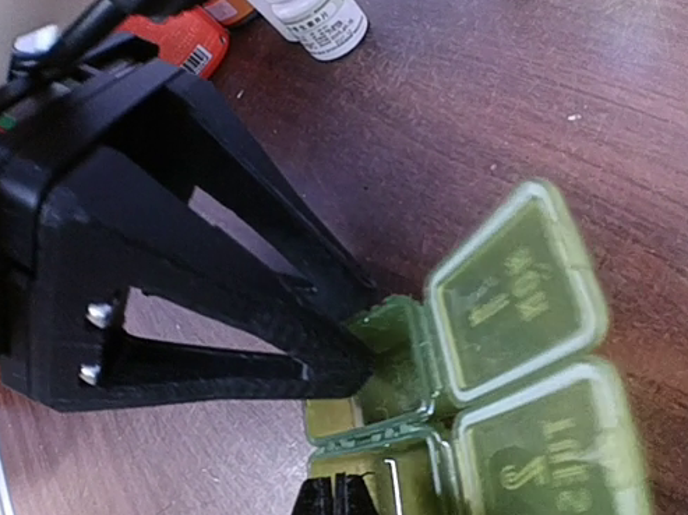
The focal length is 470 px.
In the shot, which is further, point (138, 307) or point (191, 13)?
point (191, 13)

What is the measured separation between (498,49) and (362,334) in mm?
107

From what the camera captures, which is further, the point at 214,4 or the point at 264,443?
the point at 214,4

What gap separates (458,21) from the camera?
16.1 centimetres

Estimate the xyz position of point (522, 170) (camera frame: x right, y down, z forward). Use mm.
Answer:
(51, -24, 127)

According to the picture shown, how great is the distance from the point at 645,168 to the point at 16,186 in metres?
0.139

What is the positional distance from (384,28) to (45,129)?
0.494 ft

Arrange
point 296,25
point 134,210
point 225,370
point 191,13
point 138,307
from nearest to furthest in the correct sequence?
point 134,210 < point 225,370 < point 296,25 < point 138,307 < point 191,13

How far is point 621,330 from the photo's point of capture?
0.097 m

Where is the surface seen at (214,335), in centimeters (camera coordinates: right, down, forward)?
(-4.8, 2.9, 17.0)

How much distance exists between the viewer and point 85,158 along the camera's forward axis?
0.241 feet

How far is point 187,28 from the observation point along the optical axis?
0.741 feet

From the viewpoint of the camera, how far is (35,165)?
0.064m

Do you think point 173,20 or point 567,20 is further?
point 173,20

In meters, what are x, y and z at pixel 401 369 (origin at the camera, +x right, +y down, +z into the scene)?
(0.013, 0.025, 0.103)

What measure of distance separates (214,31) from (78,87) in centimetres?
17.7

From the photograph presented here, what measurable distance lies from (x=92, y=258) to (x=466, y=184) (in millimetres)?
103

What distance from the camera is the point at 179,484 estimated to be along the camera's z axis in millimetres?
153

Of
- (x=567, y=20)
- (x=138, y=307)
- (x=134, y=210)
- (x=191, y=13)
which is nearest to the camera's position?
(x=134, y=210)

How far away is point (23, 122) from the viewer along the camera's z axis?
70 millimetres

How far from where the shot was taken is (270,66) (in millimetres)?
219

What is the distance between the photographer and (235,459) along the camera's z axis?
144 millimetres
